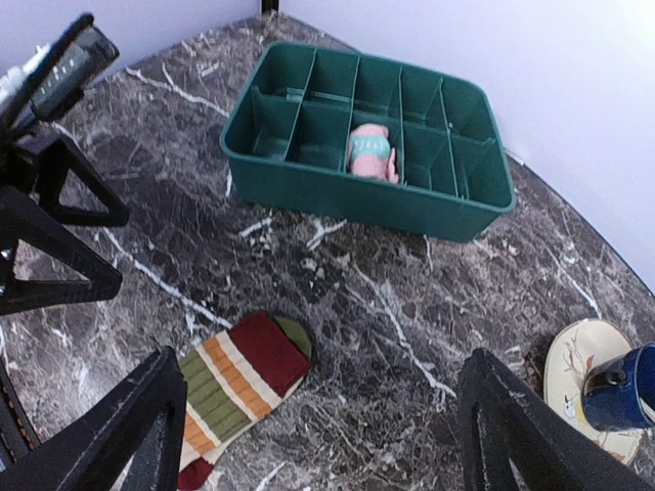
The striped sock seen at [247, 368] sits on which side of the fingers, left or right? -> Left.
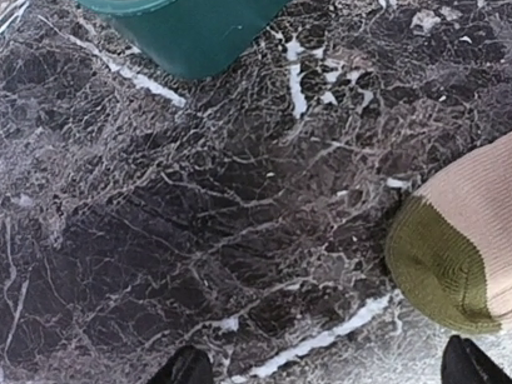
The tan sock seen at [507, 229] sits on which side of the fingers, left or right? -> Right.
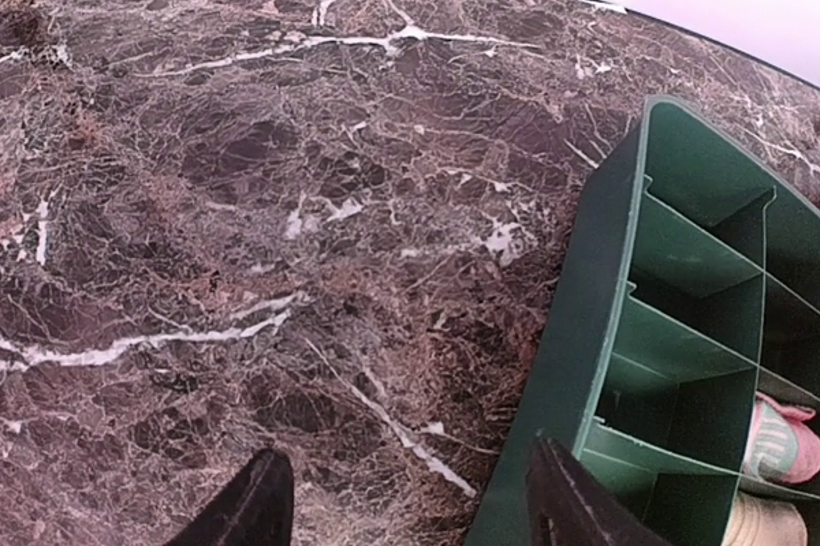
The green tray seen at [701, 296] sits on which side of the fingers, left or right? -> Right.
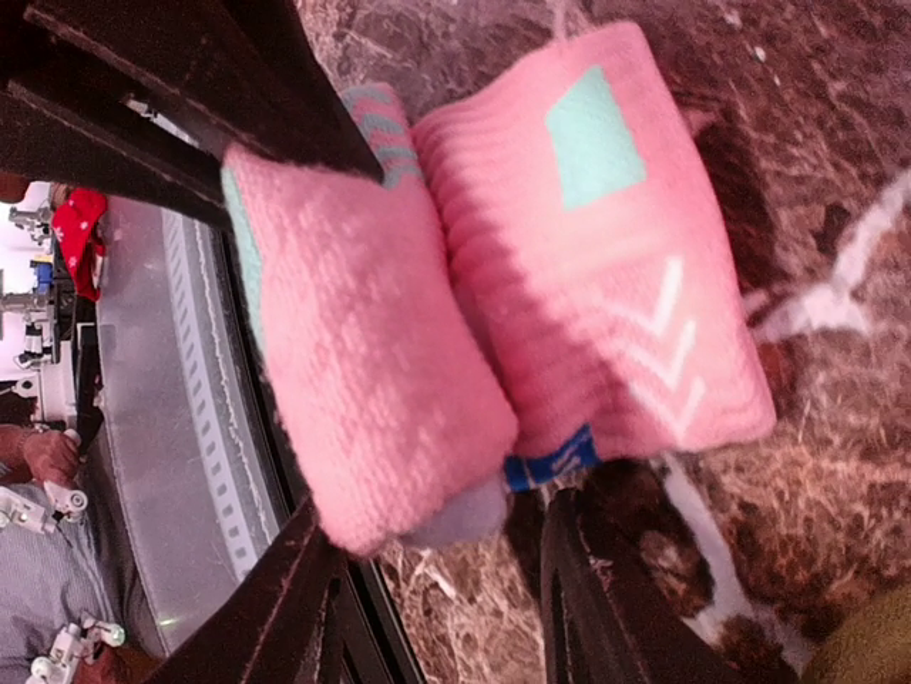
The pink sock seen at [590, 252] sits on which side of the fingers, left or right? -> Right.
